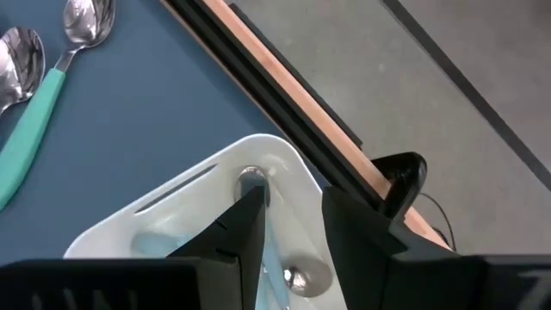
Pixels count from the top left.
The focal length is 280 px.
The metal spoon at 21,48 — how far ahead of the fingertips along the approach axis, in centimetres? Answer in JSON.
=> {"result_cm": 12.7}
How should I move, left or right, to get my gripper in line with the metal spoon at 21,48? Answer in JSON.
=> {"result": "left"}
